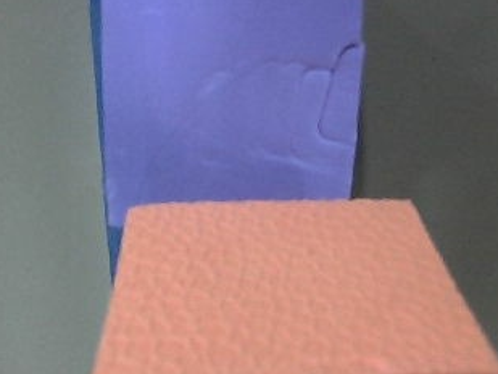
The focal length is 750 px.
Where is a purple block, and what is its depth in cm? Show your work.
Position in the image: (232, 65)
Opposite edges: (102, 95), (358, 95)
Size in the image = 358 - 102 = 256 px
True size: about 5.9 cm
Depth = focal length * true size / size in the image = 750 * 5.9 / 256 = 17.3 cm
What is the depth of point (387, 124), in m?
0.23
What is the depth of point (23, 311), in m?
0.26
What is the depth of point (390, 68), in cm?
22.9
